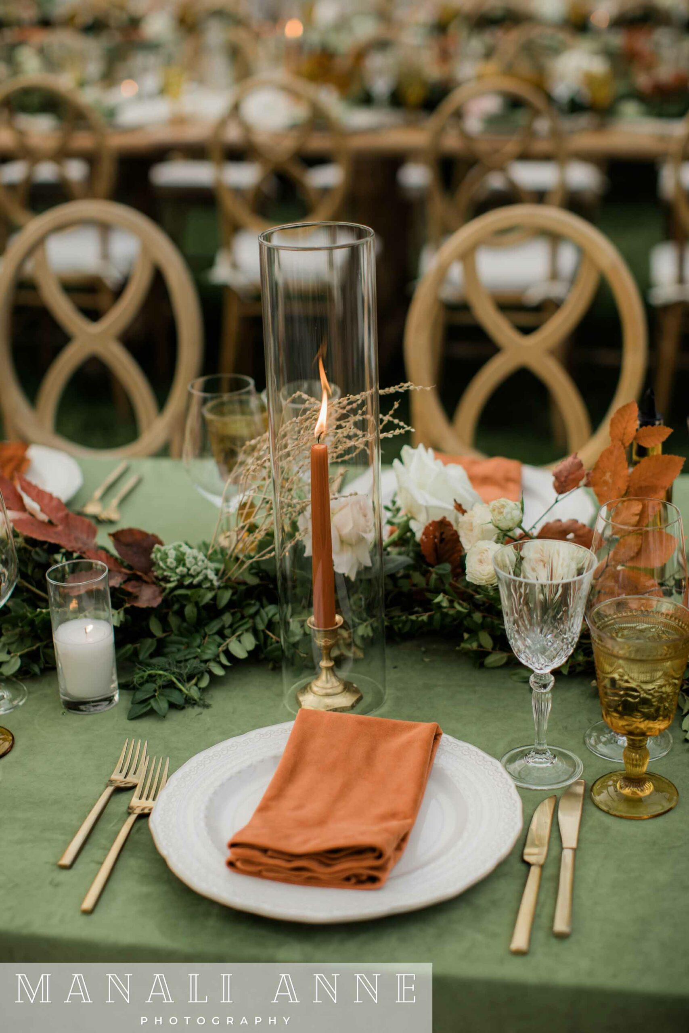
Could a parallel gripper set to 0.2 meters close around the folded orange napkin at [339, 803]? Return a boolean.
true
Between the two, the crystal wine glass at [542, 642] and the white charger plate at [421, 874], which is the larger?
the white charger plate
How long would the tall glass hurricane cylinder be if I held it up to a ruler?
approximately 0.43 meters
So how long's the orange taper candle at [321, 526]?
approximately 0.23 meters
